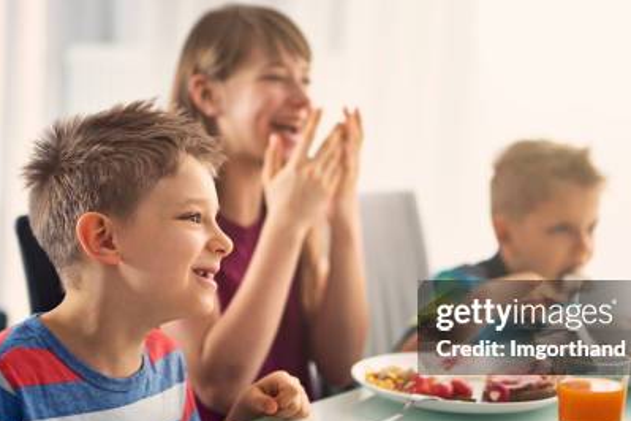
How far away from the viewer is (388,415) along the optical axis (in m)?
1.33

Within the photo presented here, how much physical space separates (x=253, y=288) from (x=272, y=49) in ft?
1.48

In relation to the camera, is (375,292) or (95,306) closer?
(95,306)

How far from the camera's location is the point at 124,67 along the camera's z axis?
3.72 meters

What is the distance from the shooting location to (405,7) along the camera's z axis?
3061 millimetres

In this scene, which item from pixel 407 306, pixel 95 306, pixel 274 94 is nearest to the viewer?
pixel 95 306

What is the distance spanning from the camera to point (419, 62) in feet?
10.1

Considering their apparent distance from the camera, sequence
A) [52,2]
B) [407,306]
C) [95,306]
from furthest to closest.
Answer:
[52,2] > [407,306] > [95,306]

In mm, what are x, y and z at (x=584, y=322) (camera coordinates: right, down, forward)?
(398, 165, 1560)

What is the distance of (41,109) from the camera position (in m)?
3.80

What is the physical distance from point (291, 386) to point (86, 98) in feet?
8.98

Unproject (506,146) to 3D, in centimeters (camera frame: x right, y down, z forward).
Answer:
(52, -17, 284)

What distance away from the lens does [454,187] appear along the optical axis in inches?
120

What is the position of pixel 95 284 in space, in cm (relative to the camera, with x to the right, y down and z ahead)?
(-26, 9, 128)

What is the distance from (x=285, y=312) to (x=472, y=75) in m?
1.31

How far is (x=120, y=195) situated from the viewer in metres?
1.28

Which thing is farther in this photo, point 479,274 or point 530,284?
point 479,274

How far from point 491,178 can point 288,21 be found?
1.09 meters

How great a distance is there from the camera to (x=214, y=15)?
1882 millimetres

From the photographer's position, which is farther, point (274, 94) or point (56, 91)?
point (56, 91)

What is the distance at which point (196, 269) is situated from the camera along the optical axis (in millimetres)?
1302

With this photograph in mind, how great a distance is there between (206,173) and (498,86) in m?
1.73

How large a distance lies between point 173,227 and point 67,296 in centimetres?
16
